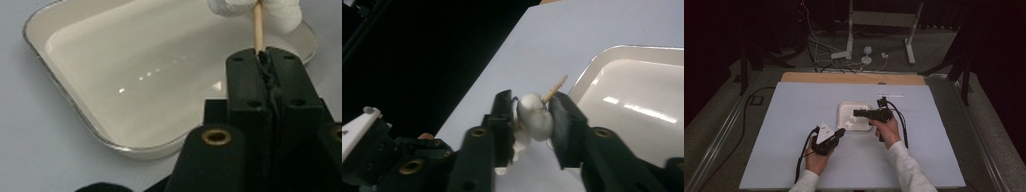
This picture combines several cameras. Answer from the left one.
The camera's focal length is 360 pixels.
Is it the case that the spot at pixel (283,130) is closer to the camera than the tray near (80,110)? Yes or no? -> Yes.
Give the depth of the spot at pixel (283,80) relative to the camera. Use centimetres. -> That's 8.4cm.
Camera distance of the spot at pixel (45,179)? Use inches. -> 7.4in or so.
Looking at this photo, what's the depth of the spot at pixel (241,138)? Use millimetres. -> About 71mm from the camera.
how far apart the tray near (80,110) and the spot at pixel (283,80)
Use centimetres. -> approx 13.1cm
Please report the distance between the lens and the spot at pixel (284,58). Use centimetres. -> About 9.5cm from the camera.
